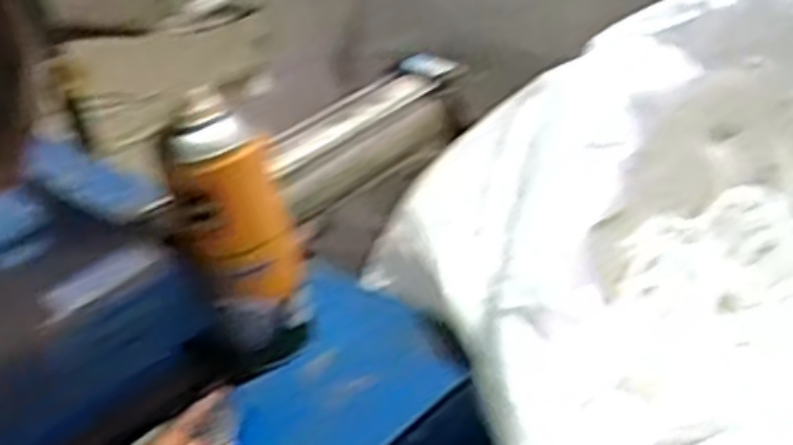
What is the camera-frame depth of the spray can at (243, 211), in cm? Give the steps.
Edges: (188, 95), (286, 357)
Real size across the line of sight ≈ 17.1 cm
Apparent size = sqrt((286 - 188)^2 + (357 - 95)^2) = 280 px
Focal length ≈ 1030 px
Distance from the camera = focal length * real size / apparent size = 1030 * 17.1 / 280 = 62.9 cm
